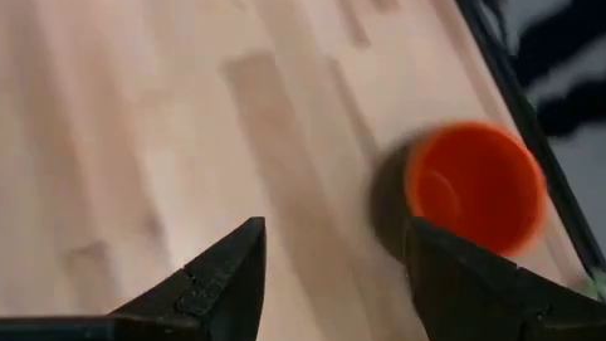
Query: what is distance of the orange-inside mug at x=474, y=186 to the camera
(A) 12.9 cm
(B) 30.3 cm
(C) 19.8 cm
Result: (B)
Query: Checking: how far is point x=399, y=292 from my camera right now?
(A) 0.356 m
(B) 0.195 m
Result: (A)
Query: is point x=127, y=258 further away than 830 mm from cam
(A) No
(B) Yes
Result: (A)
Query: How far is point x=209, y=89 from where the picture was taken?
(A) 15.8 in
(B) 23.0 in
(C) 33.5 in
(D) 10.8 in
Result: (A)
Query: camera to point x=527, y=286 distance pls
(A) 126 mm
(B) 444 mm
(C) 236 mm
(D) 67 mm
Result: (D)
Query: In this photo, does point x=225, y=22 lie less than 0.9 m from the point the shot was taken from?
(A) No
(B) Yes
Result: (B)
